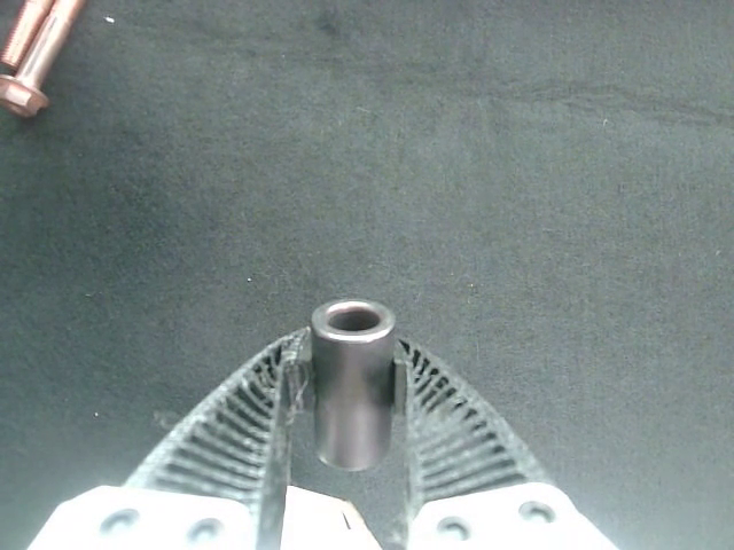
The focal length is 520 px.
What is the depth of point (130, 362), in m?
0.230
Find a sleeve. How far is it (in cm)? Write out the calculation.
Pixel: (352, 401)
Edge pixels: (352, 299), (358, 470)
Size in the image = sqrt((358 - 352)^2 + (470 - 299)^2) = 171 px
Actual size: about 4.3 cm
Depth = focal length * actual size / size in the image = 520 * 4.3 / 171 = 13.1 cm
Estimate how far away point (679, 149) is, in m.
0.282
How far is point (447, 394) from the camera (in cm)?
10.6
